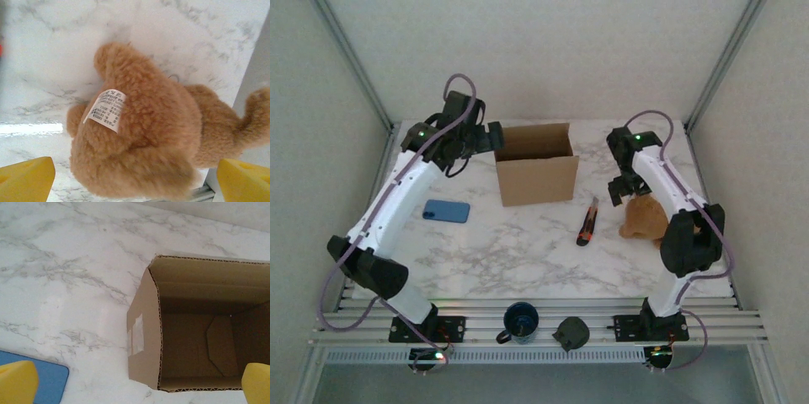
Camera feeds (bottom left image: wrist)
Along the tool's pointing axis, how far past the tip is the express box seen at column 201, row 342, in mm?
That'd be 272 mm.
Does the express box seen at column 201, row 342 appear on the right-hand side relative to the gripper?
Yes.
